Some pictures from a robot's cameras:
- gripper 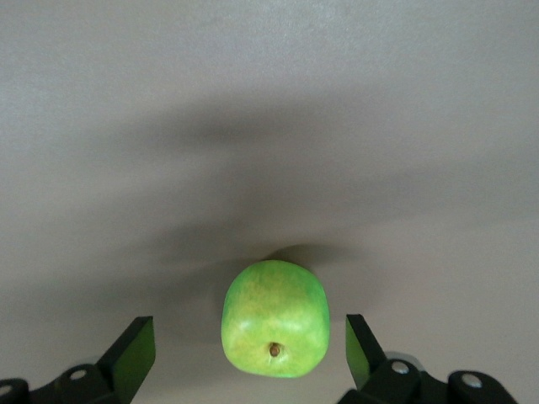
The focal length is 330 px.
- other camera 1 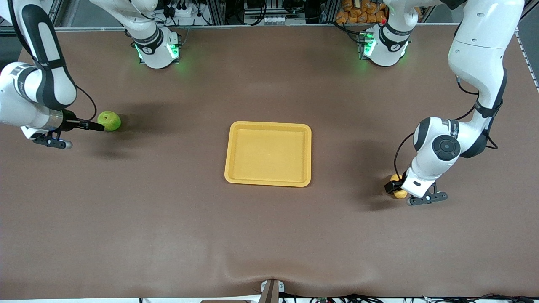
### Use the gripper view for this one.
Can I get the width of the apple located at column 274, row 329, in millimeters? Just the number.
77

